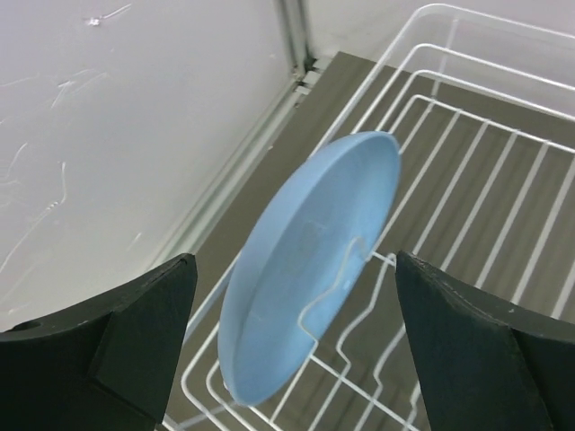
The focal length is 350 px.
Operator: Do we move right or left to line up with the blue plate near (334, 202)?
Options: left | right
Robot: right
Operator: What forward distance along the tool axis separates the fingertips from the blue plate?
Options: 62 mm | 89 mm | 128 mm
Robot: 89 mm
